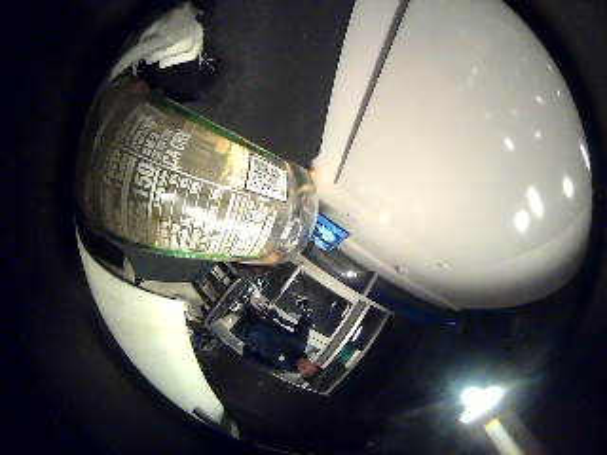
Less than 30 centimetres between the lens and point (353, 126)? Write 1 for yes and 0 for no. 0
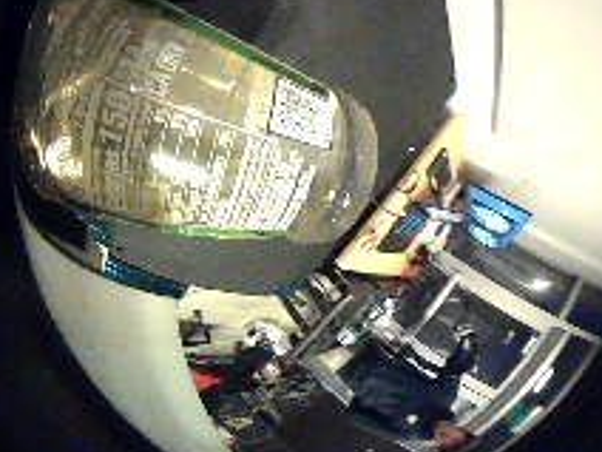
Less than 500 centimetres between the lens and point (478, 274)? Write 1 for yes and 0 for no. 1
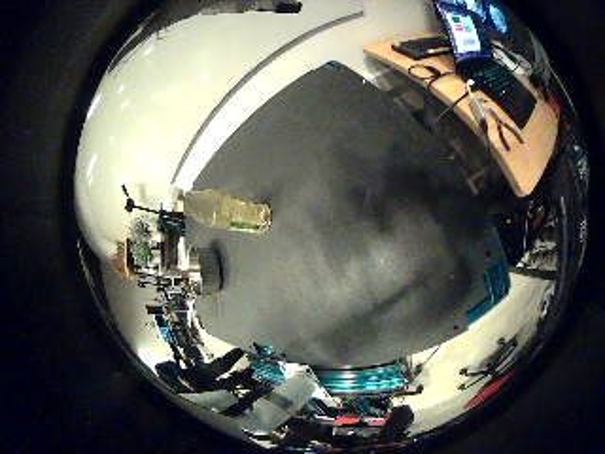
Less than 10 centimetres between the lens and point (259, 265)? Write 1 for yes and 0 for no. 0
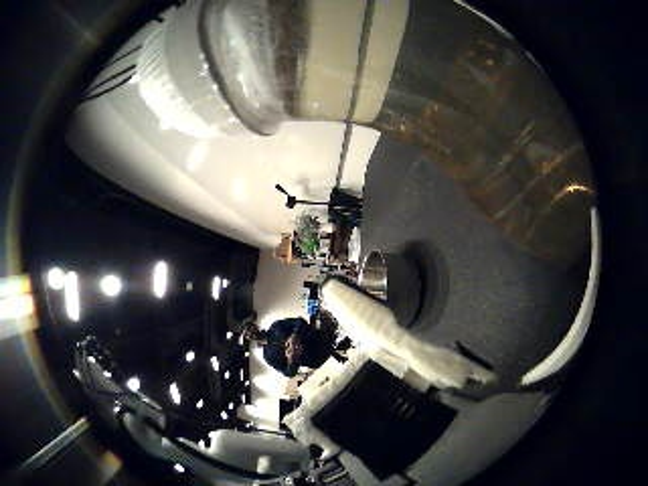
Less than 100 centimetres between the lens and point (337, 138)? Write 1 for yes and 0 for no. 1
